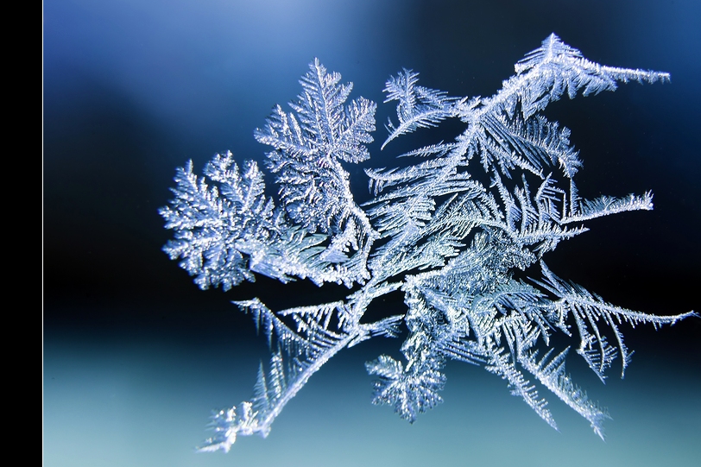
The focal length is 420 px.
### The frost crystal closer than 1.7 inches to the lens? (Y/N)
Y

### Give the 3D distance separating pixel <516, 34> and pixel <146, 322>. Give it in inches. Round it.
1

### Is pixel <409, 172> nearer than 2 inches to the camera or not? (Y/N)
Y

